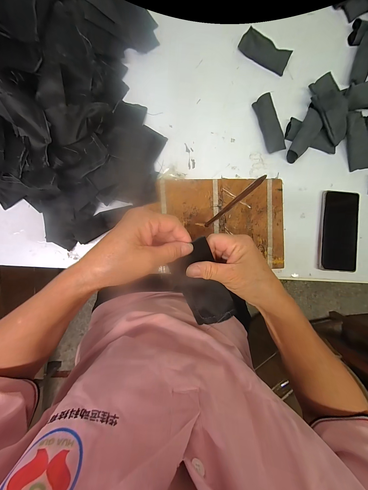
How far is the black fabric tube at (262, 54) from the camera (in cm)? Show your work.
Edges: (241, 37), (287, 64)
Physical span parallel to the image plane ≈ 10.5 cm
Span in the image = √((287 - 241)² + (64 - 37)²) = 53 px
Focal length ≈ 190 px
Distance = focal length × physical span / span in the image = 190 × 10.5 / 53 = 37.6 cm
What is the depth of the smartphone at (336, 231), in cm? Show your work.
Edges: (340, 191), (336, 271)
Physical span parallel to the image plane ≈ 16.3 cm
Span in the image = √((340 - 336)² + (271 - 191)²) = 80 px
Distance = focal length × physical span / span in the image = 190 × 16.3 / 80 = 38.7 cm
